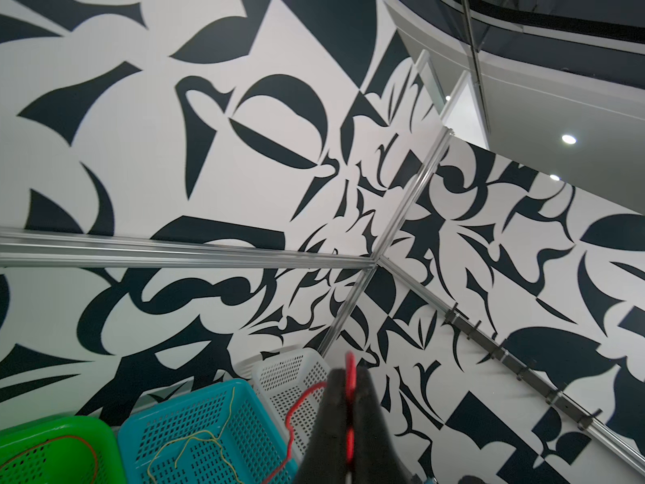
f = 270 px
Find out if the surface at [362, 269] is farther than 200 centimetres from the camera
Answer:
No.
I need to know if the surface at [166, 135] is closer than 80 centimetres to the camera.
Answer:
Yes.
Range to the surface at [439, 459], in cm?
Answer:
Approximately 85.0 centimetres.
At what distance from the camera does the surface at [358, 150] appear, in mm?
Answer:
Approximately 661 millimetres.
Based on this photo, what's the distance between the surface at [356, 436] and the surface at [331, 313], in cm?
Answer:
Approximately 101.9 centimetres.
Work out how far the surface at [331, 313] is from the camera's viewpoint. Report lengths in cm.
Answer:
Approximately 106.2 centimetres.
